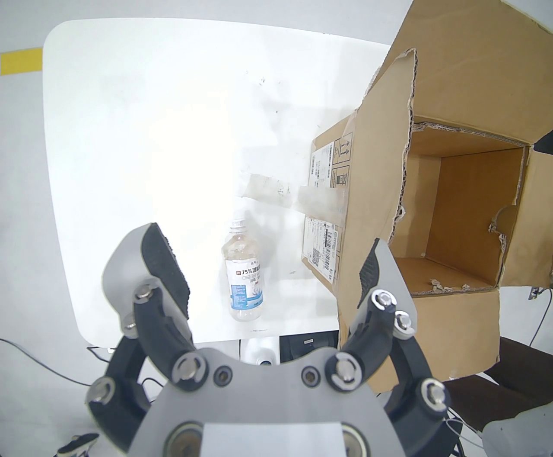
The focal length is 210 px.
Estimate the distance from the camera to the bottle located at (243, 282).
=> About 13.9 inches.
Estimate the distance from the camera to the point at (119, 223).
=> About 14.2 inches.
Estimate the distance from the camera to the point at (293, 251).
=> About 16.6 inches.
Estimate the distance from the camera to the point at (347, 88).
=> About 14.8 inches.
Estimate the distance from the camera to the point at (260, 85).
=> About 13.9 inches.
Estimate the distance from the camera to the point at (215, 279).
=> About 16.1 inches.
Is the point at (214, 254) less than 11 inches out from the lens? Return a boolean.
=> False
